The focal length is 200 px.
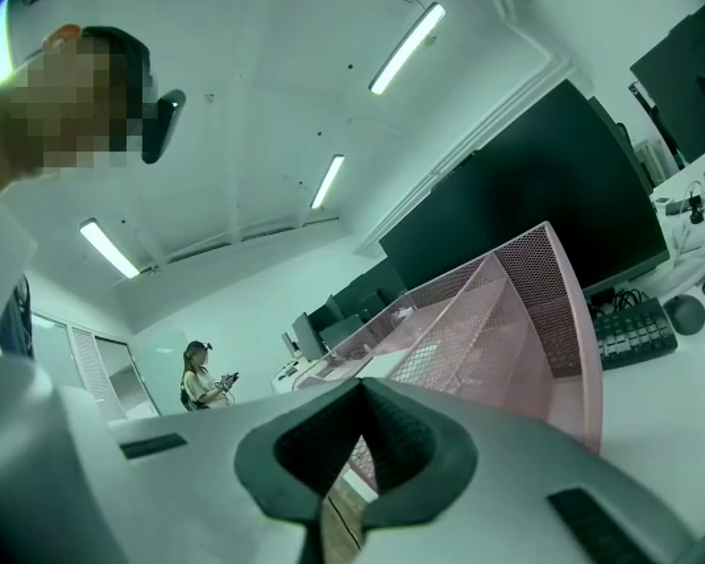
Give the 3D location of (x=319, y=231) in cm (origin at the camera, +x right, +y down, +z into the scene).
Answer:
(-72.7, -110.2, 424.2)

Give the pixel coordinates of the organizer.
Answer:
(523,314)

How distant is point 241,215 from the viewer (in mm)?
3114

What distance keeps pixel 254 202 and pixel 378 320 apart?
11.255 ft

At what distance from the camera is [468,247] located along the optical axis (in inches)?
13.15

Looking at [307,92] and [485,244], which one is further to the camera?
[307,92]

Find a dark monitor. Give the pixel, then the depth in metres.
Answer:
(523, 197), 0.226 metres

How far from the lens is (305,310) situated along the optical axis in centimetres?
348.9

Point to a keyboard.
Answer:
(635, 328)

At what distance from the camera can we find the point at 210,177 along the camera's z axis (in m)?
2.118

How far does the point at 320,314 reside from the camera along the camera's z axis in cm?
183.6

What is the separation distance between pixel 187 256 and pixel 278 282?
1702 millimetres

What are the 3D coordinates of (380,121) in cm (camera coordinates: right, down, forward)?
(41.2, -259.0, 264.5)

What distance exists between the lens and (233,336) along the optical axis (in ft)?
9.417

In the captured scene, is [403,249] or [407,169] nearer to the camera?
[403,249]

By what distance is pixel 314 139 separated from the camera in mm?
2489

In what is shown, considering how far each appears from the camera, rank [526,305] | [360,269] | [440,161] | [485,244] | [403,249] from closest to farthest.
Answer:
[526,305]
[485,244]
[403,249]
[440,161]
[360,269]

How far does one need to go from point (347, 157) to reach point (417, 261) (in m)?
3.474

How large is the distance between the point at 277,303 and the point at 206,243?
1673 mm

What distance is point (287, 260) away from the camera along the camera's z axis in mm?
3710
